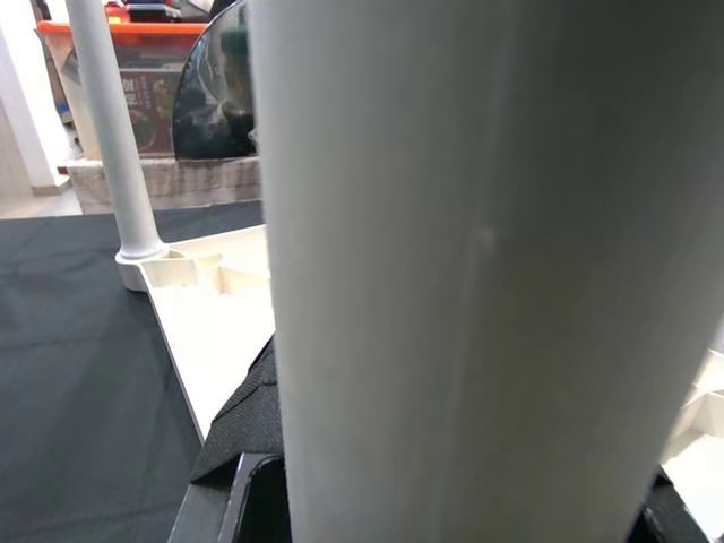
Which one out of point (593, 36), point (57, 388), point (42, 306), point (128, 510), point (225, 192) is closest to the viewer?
point (593, 36)

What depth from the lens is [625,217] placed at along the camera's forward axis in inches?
1.61

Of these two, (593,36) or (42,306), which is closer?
(593,36)

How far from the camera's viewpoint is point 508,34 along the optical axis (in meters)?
0.036

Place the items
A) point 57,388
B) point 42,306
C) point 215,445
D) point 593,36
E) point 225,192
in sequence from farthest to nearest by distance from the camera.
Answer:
point 225,192, point 42,306, point 57,388, point 215,445, point 593,36

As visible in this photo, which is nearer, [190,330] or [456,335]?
[456,335]

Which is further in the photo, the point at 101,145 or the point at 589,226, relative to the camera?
the point at 101,145

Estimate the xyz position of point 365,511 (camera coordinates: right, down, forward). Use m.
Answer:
(0.001, 0.031, 0.058)

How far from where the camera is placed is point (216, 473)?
0.216 feet

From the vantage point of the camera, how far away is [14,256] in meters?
0.548

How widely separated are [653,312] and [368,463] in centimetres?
3.5

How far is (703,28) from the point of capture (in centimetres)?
3.6

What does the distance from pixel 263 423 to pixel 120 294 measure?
0.455m

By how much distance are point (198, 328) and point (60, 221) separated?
436mm

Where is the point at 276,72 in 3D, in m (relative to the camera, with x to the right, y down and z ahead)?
(-0.008, -0.019, 0.045)

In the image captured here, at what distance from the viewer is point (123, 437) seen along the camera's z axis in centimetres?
29.4

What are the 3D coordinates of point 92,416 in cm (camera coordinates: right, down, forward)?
(-18.4, 10.4, 31.0)

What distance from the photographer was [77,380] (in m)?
0.344

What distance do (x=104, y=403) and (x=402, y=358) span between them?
34.3 cm

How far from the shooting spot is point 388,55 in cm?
3.9

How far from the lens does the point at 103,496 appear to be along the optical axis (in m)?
0.257

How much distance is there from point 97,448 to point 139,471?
0.037 metres
